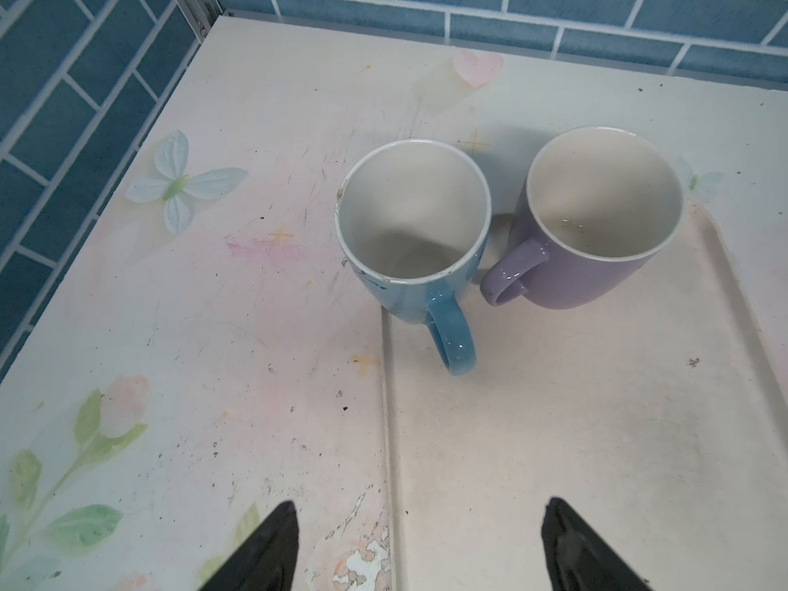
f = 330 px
To get the lavender cup near (x=600, y=206) sliding away from the light blue cup near (x=413, y=198), which side of it do I hit, left or right, camera view?
a) left b) right
a
Which way should the camera pan to bring the lavender cup near (x=600, y=206) to the middle of the frame: right or left?
a) left b) right
b
